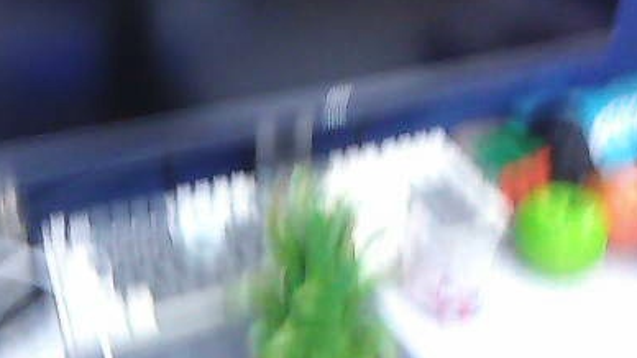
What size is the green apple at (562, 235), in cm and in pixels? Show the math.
Actual span ≈ 8.4 cm
Opposite edges: (562, 183), (562, 275)
Span in the image = 275 - 183 = 92 px
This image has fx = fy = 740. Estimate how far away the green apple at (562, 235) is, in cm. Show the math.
Distance from the camera = focal length × actual span / span in the image = 740 × 8.4 / 92 = 67.6 cm
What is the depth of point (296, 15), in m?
0.587
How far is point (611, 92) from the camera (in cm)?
86.1
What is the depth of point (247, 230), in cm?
68.9
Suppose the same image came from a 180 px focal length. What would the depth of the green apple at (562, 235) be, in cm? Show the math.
Distance from the camera = focal length × actual span / span in the image = 180 × 8.4 / 92 = 16.4 cm
